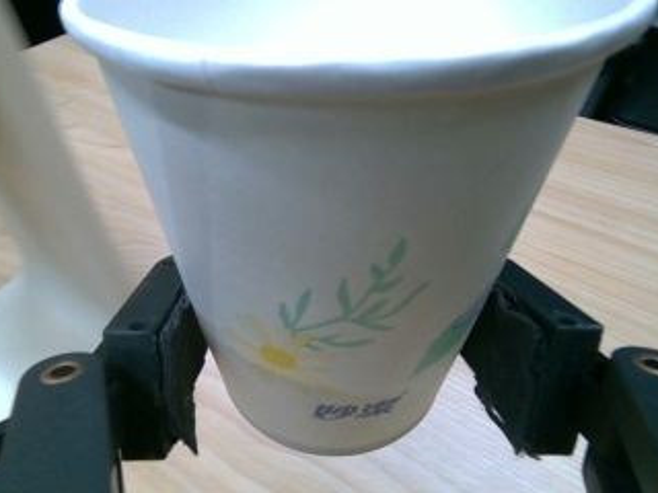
checking depth order, the spot at <208, 450> or the spot at <286, 337> nearer the camera? -> The spot at <286, 337>.
Is the spot at <420, 366> less than 6 in from the camera? -> Yes.
What distance is the spot at <626, 368> from the camera at? -> 2.6 in.
depth of the spot at <311, 208> -> 1.8 in.
Please tell me the depth of the spot at <383, 372> as seen from the camera. -> 2.7 in.
